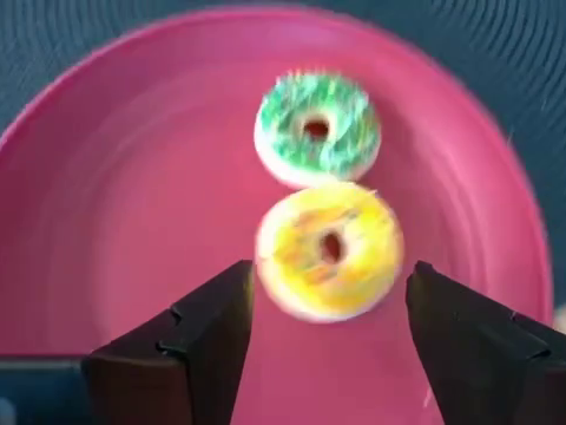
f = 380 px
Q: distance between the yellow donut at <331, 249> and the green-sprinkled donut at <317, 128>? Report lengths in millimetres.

46 millimetres

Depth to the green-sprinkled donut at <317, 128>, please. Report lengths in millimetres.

141 millimetres

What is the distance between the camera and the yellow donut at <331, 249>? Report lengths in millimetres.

126 millimetres

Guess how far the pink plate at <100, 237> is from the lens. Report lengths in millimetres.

139 millimetres

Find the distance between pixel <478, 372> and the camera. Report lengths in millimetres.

69 millimetres

